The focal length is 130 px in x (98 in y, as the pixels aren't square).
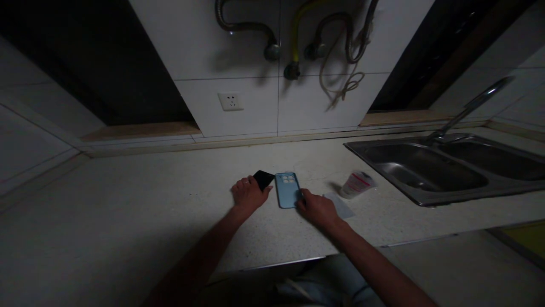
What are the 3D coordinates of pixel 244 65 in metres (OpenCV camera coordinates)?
(-0.084, -0.388, 0.437)

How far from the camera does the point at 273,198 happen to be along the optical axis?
1.385 feet

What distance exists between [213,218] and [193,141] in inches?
18.79

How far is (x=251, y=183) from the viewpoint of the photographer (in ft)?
1.428

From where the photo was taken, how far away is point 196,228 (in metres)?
0.357

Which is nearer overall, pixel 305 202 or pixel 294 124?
pixel 305 202

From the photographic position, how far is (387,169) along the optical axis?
746 millimetres

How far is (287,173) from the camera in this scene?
512 mm

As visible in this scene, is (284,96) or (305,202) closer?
(305,202)

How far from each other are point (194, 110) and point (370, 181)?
687 millimetres

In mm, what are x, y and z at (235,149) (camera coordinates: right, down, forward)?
(-174, -34, 668)

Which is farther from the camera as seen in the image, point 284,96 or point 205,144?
point 205,144

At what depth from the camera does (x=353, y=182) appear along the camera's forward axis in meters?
0.370

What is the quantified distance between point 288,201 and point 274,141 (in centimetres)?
41.5

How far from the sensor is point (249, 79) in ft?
1.573

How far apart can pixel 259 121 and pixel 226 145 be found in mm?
232

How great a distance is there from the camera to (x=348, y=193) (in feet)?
1.313

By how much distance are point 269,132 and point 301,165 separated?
0.274 metres

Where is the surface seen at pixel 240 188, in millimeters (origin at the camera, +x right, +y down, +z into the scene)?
(-94, 143, 414)

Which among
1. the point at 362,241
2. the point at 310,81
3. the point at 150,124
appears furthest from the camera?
the point at 150,124

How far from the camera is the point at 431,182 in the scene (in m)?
0.669

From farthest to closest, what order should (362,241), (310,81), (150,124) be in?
(150,124) > (310,81) > (362,241)

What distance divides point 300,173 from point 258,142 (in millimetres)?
304
